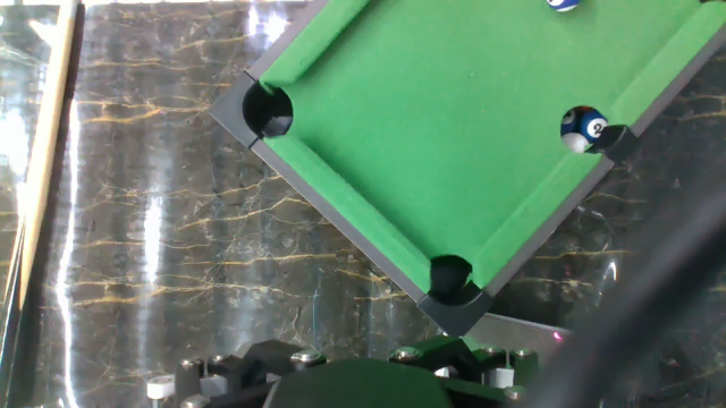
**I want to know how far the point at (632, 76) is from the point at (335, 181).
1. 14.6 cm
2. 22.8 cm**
2. 22.8 cm

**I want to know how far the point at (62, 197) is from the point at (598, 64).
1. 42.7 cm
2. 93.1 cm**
1. 42.7 cm

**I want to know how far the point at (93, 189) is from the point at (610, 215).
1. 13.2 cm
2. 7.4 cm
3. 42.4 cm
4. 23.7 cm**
3. 42.4 cm

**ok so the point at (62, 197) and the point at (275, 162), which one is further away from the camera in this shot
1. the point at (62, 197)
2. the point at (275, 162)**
1. the point at (62, 197)

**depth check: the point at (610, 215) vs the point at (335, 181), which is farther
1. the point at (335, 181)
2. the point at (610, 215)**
2. the point at (610, 215)

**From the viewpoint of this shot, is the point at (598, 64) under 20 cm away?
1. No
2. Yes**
1. No

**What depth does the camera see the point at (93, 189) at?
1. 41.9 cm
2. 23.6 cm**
1. 41.9 cm

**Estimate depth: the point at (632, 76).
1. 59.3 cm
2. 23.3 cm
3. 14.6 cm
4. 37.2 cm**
4. 37.2 cm

